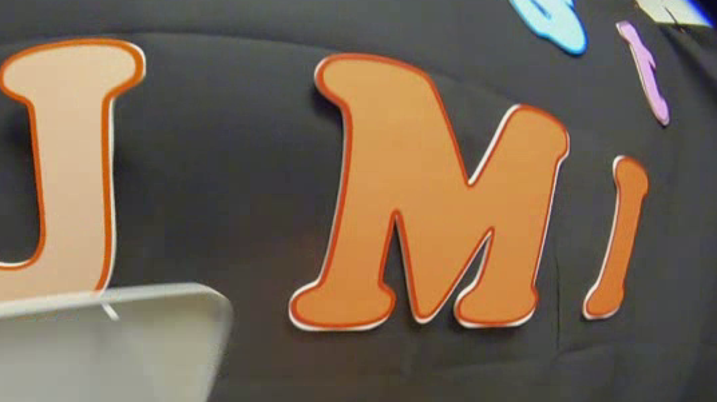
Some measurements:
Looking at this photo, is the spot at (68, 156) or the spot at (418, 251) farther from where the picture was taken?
The spot at (418, 251)
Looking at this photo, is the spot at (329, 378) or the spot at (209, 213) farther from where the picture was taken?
The spot at (329, 378)
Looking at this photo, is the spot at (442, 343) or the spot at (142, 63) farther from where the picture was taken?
The spot at (442, 343)
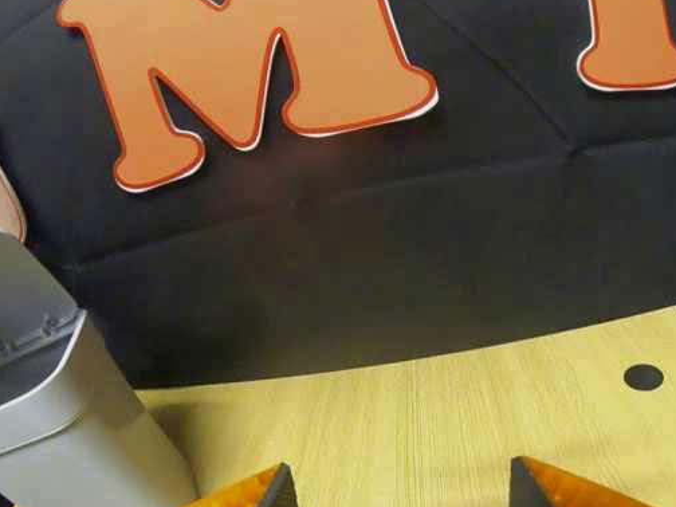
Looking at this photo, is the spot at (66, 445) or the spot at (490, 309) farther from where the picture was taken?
The spot at (490, 309)
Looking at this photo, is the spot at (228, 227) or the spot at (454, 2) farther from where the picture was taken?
The spot at (228, 227)
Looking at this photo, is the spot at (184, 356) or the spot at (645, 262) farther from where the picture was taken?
The spot at (184, 356)
